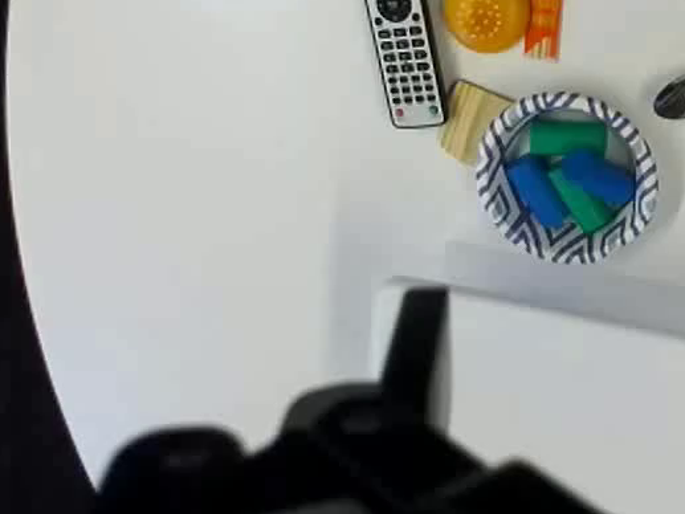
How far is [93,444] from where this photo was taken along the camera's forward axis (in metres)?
1.206

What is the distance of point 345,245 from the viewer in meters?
0.934

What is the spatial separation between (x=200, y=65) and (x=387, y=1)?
0.670 ft

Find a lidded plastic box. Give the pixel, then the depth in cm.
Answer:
(599, 398), 85.0 cm

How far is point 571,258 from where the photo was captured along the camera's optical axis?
812 mm

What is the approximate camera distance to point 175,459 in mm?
111

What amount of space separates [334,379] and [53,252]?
1.066 feet

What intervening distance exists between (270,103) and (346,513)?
0.804m

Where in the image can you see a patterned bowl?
[630, 229]

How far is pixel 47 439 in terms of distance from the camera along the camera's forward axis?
2.482 m

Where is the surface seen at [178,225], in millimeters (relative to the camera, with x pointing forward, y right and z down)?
(1006, -157, -32)

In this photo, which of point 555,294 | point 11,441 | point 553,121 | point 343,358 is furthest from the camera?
point 11,441

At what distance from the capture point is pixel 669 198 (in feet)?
2.541

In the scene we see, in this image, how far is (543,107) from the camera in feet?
2.524

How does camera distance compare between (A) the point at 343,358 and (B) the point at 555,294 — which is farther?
(A) the point at 343,358

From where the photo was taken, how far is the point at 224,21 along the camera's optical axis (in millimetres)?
879

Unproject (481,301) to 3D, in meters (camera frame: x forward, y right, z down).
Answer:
(0.863, 0.124, 0.040)

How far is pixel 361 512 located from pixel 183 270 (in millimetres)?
933

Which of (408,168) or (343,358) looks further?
(343,358)
